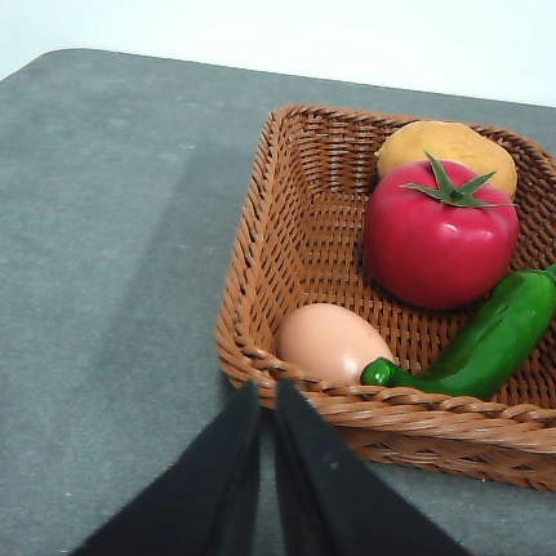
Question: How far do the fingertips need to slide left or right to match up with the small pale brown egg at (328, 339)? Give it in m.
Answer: 0.024 m to the right.

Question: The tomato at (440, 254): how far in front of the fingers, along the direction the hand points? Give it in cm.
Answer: 16.4 cm.

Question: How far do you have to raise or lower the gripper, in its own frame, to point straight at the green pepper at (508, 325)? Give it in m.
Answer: 0.056 m down.

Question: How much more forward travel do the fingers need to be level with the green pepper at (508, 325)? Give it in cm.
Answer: 14.1 cm.

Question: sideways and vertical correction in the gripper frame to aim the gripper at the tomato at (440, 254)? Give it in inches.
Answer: 3.3 in to the right, 1.1 in down.

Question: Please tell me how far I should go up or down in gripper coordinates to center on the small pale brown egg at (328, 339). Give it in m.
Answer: 0.047 m down.

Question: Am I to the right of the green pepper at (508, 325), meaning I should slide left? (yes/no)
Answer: No.

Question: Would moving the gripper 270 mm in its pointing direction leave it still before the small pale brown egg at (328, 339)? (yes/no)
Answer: No.

